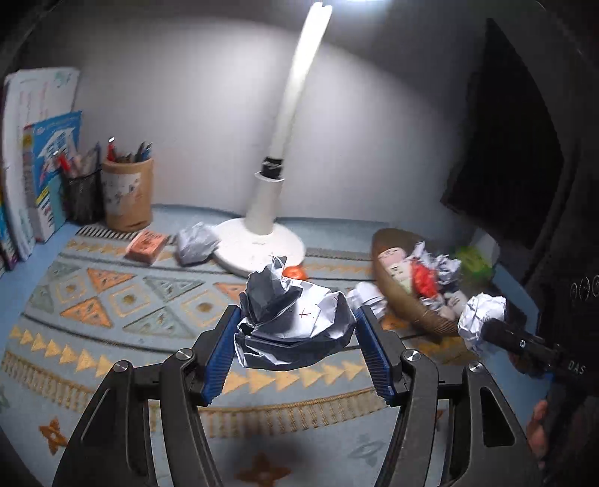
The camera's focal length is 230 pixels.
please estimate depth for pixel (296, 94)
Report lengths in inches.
~10.9 in

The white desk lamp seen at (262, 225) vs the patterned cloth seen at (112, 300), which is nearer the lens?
The patterned cloth

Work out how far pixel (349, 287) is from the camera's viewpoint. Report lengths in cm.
~36.2 cm

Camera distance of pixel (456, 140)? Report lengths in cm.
~44.6 cm

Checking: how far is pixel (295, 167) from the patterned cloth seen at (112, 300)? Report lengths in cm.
~37.6 cm

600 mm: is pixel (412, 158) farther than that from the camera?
No

